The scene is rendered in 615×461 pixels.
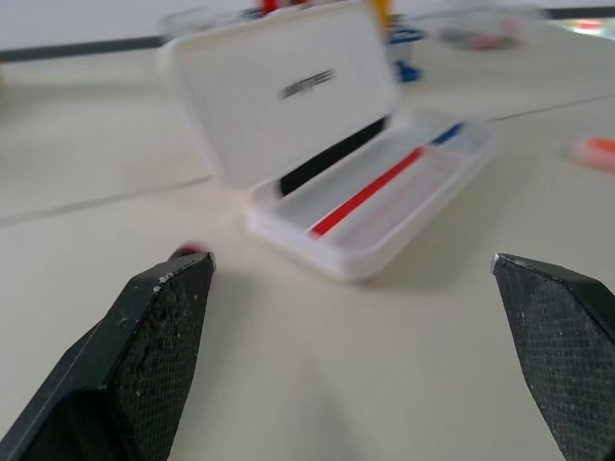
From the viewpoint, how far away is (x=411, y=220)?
220 millimetres

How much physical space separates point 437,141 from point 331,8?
5.01 inches

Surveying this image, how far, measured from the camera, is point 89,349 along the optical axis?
0.198 ft

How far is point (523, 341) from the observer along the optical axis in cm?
8.6

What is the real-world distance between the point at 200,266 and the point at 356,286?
12.3 cm

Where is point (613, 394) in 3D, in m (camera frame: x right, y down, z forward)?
(0.046, 0.025, 0.059)

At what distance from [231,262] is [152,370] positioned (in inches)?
6.33

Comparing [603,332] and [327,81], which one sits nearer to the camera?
[603,332]

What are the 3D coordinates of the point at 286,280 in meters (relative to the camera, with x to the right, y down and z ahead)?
(-0.011, 0.026, 0.212)

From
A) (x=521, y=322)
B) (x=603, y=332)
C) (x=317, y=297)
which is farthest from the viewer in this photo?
(x=317, y=297)

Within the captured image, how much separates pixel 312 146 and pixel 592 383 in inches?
8.25

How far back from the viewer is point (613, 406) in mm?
59

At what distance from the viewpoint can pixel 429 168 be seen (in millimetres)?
287

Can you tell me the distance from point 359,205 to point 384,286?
0.066 metres

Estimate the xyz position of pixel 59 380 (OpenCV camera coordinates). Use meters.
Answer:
(-0.035, 0.021, 0.057)

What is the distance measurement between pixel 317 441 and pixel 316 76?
207 mm

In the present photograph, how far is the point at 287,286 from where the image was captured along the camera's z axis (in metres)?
0.208

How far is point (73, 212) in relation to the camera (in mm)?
277

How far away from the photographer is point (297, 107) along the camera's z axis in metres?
0.246

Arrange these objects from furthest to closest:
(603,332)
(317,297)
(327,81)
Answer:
(327,81)
(317,297)
(603,332)

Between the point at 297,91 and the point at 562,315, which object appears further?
the point at 297,91

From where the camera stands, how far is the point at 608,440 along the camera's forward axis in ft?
0.195

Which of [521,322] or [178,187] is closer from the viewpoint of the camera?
[521,322]
